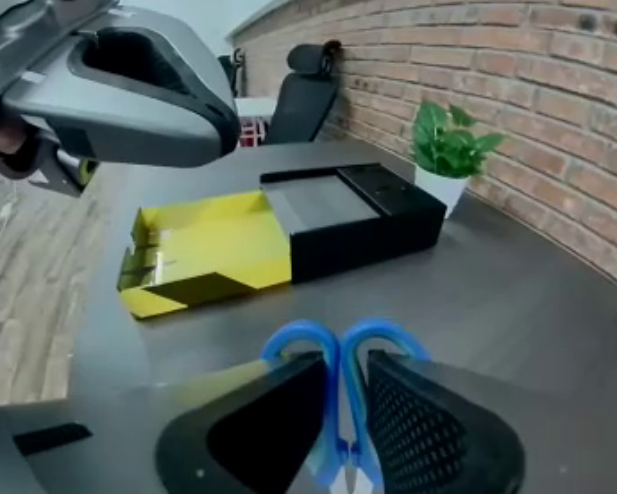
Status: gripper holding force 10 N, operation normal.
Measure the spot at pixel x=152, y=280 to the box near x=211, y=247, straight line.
About 9.1 centimeters apart.
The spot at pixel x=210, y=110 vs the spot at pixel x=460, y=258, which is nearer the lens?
The spot at pixel x=210, y=110, by the look of it.
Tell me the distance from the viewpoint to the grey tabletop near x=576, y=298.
Close to 27.9 centimeters.
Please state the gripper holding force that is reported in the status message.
The reported gripper holding force is 10 N.
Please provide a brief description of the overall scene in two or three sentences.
A gripper holds a pair of scissors above a dark grey table, on which an open yellow and black box stands near a potted green plant. Another grey and black mechanical device appears at the upper left. A brick wall runs along the right side, and a black chair is visible in the background.
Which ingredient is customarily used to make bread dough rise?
Yeast
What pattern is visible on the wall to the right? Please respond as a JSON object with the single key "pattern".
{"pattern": "brick"}
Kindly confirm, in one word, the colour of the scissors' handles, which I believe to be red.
Blue
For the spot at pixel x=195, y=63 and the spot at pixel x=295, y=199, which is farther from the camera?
It would be the spot at pixel x=295, y=199.
